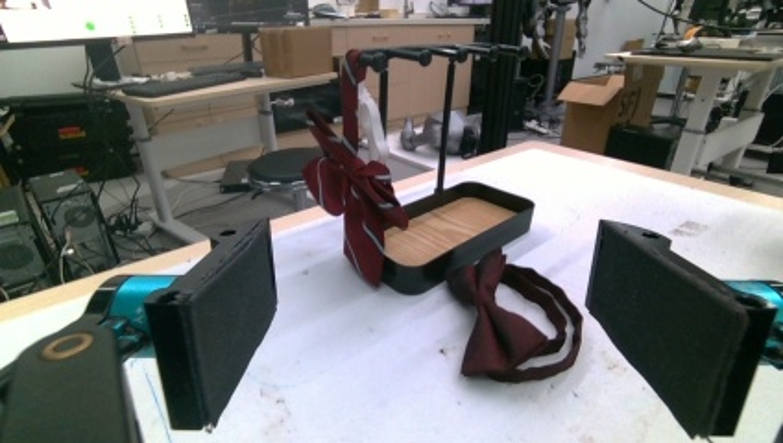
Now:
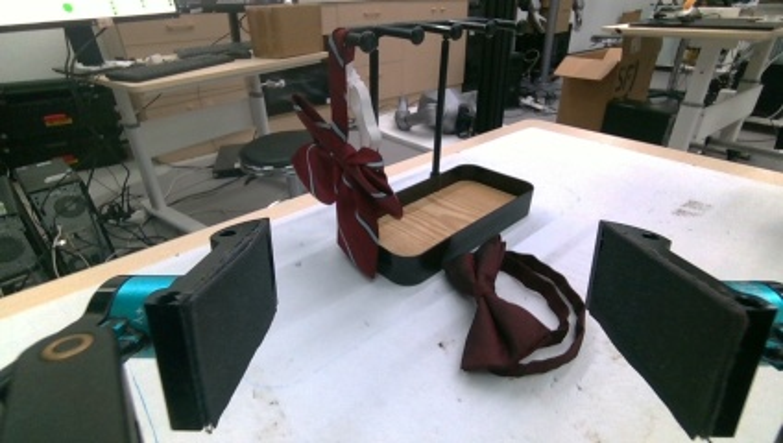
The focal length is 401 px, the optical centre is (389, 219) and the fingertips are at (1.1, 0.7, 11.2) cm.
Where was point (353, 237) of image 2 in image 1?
[360, 247]
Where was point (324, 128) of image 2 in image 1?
[335, 142]
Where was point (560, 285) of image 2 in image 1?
[558, 297]
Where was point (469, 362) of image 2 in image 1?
[469, 367]
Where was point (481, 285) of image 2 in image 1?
[481, 294]
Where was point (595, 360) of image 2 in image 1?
[591, 369]
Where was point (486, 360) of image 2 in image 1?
[485, 365]
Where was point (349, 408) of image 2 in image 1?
[353, 408]
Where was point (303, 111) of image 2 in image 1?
[316, 126]
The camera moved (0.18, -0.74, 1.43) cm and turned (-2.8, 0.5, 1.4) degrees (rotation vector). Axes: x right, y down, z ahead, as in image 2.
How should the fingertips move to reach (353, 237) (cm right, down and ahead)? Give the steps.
Match in image 1: (360, 247)
Lens distortion: small
Corrected for the turn = (360, 247) rotated by (2.8, -0.5, -1.4) degrees = (357, 228)
Shift in y = 228 - 237 = -9 px, too small to triangulate
Estimated depth ~ 33.3 cm
Right of the camera = (x - centre x) * depth / focal length = (353 - 389) * 33.3 / 401 = -3.0 cm
Down from the camera = (y - centre y) * depth / focal length = (237 - 219) * 33.3 / 401 = 1.5 cm
Offset = (right, down, depth) - fingertips = (-3.0, 1.5, 33.3) - (1.1, 0.7, 11.2) = (-4.1, 0.8, 22.1) cm
Would the fingertips close on that exact spot? no
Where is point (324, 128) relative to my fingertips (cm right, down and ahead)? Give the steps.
Match in image 1: (335, 142)
Lens distortion: small
Corrected for the turn = (335, 142) rotated by (2.8, -0.5, -1.4) degrees = (329, 123)
Shift in x = 329 - 324 = 5 px, too small to triangulate
Estimated depth ~ 30.8 cm
Right of the camera ~ -5.1 cm
Down from the camera ~ -7.1 cm
Offset = (right, down, depth) - fingertips = (-5.1, -7.1, 30.8) - (1.1, 0.7, 11.2) = (-6.2, -7.8, 19.6) cm
Would the fingertips close on that exact spot? no
